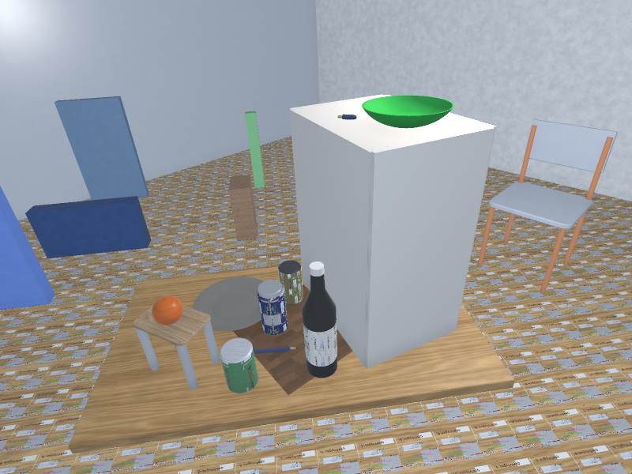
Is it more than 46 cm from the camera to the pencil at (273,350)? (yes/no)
yes
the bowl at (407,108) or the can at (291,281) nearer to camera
the bowl
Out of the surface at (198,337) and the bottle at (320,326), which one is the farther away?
the surface at (198,337)
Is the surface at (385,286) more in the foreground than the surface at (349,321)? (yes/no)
yes
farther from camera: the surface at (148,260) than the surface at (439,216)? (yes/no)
yes
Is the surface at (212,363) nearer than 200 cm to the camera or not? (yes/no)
yes
